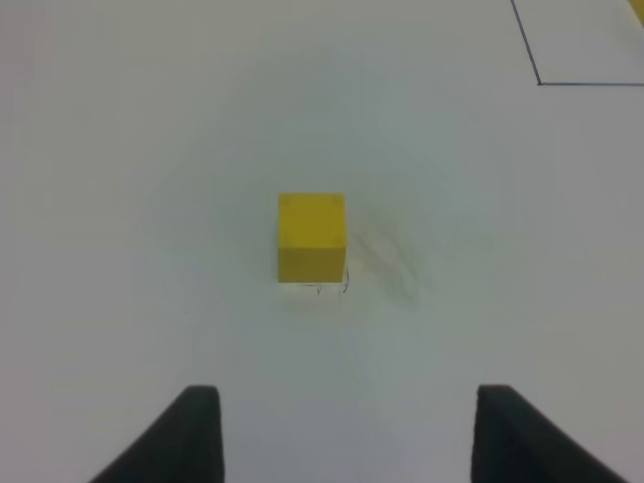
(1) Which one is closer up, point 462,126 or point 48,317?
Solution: Point 48,317
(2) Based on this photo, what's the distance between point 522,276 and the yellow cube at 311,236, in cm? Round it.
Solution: 14 centimetres
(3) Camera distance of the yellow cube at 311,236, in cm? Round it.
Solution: 37 centimetres
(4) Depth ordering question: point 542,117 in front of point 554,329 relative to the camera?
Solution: No
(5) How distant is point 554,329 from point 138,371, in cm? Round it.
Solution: 24 centimetres
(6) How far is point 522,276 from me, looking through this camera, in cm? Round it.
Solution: 41 centimetres
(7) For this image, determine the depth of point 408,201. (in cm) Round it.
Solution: 44 centimetres
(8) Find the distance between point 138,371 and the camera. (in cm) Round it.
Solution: 37 centimetres
